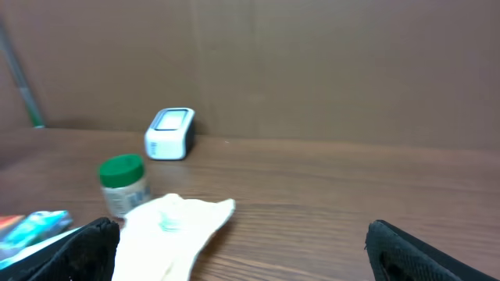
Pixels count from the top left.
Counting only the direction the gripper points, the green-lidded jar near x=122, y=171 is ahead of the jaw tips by 9.7 in.
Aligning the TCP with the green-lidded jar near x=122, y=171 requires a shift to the left.
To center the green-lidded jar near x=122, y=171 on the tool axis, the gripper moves 7.4 in left and 5.0 in down.
